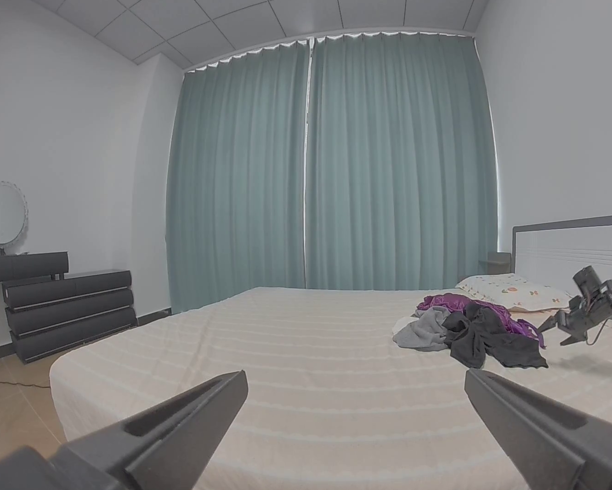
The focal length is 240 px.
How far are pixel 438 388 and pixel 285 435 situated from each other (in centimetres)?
34.2

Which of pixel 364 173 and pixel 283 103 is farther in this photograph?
pixel 283 103

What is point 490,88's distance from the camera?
1507 millimetres

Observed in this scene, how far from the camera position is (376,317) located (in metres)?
0.983

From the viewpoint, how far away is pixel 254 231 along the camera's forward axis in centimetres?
221.9

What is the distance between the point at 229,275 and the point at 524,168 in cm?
263.7

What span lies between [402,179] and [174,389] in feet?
6.416

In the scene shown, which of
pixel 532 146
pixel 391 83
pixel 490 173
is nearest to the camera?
pixel 532 146

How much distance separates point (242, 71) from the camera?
7.589ft

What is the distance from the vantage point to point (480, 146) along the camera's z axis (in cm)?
163.0

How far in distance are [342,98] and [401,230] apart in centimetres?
132.1

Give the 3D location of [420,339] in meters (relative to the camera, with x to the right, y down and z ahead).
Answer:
(0.338, 0.287, 0.627)

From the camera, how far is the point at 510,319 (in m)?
0.594

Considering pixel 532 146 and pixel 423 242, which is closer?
pixel 532 146

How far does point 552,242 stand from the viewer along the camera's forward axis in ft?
2.889

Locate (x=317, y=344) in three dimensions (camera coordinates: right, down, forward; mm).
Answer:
(29, 321, 731)

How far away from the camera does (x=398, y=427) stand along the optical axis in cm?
33.2

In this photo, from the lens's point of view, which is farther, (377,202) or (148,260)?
(148,260)

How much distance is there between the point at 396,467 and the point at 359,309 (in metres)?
0.911

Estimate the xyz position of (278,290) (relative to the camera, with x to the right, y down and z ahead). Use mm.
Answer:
(-199, 321, 1692)

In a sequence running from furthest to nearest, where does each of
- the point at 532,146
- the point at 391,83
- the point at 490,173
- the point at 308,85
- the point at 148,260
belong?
the point at 148,260
the point at 308,85
the point at 391,83
the point at 490,173
the point at 532,146

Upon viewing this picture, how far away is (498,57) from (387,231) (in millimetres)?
1818

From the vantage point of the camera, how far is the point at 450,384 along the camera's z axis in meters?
0.421
